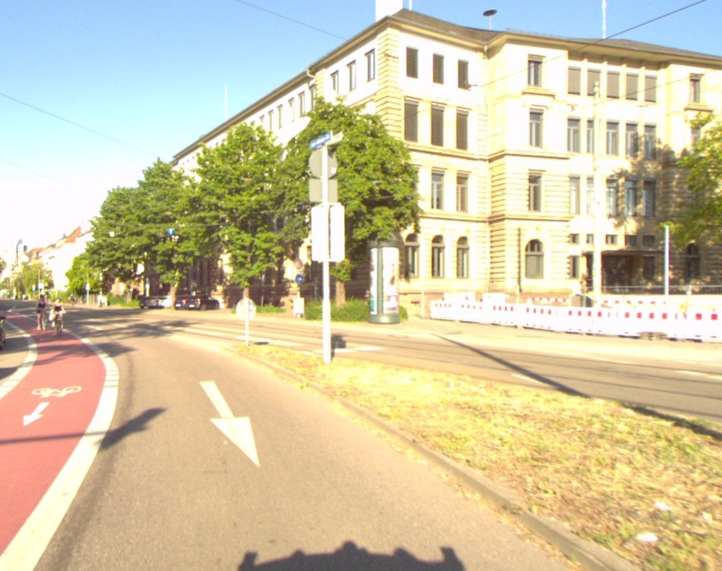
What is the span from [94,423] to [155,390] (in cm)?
241

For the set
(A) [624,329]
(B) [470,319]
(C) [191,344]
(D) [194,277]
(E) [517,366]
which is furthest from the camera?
(D) [194,277]

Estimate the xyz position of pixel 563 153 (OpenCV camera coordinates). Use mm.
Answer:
(13424, -9318, 44070)

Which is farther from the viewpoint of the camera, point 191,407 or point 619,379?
point 619,379

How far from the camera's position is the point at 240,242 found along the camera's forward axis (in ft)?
130

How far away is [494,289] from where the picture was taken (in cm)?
4249

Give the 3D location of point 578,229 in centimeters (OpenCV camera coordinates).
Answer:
(1498, -401, 4574)

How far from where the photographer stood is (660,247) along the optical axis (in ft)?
162

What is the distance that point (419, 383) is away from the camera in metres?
9.48

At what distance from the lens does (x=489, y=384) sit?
1080 cm

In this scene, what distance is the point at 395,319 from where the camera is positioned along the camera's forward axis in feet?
97.8

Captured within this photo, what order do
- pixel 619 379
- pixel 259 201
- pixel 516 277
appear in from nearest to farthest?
pixel 619 379 < pixel 259 201 < pixel 516 277

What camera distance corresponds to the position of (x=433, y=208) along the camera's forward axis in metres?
40.9

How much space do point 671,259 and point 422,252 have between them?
2095cm

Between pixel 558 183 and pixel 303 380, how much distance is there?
38.2 meters

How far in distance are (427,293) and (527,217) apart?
30.0 feet

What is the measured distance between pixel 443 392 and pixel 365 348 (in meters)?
8.14

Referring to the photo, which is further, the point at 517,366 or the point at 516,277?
the point at 516,277

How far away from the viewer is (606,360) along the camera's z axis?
619 inches

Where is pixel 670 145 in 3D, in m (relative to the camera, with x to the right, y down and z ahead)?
(22.28, -10.46, 49.30)

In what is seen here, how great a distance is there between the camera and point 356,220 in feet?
96.0

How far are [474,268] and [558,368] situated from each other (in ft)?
97.6

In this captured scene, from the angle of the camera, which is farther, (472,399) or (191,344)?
(191,344)
